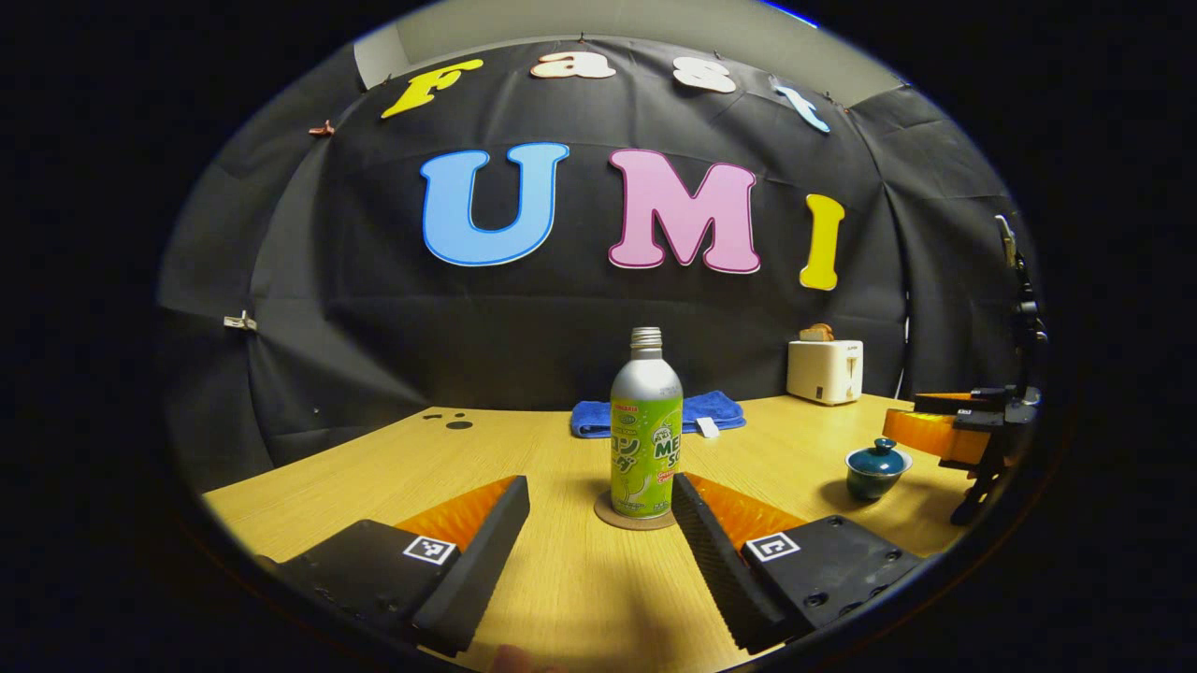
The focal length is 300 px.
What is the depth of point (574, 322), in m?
0.562
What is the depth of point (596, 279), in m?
0.549
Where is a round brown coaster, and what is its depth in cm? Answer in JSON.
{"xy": [633, 524], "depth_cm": 20.7}
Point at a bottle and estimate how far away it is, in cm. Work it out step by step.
Pixel: (646, 389)
Edges: (611, 422), (681, 422)
Size in the image = 681 - 611 = 70 px
True size ~ 5.2 cm
Depth = focal length * true size / size in the image = 300 * 5.2 / 70 = 22.3 cm
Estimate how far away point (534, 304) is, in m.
0.549
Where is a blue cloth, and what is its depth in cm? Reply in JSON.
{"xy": [713, 405], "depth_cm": 55.1}
